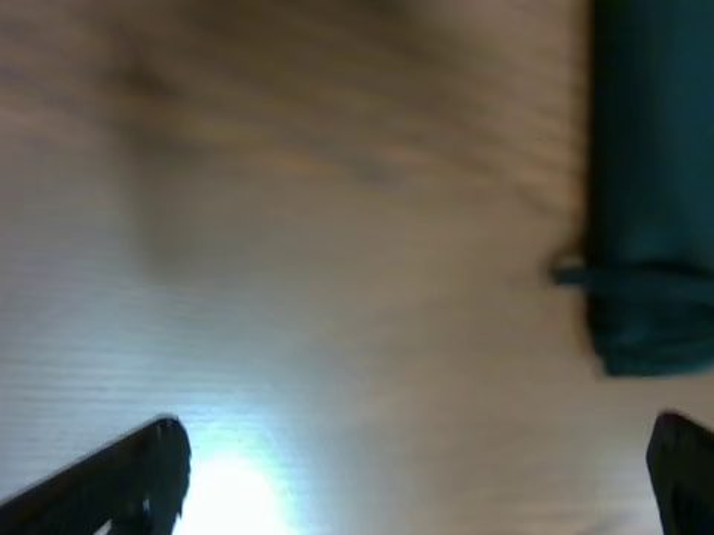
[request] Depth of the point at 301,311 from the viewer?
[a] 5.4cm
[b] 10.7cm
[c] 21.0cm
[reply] [c]
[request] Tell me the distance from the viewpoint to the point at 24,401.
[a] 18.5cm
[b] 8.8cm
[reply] [a]
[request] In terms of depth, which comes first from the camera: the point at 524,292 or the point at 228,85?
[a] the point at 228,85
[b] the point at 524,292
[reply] [a]
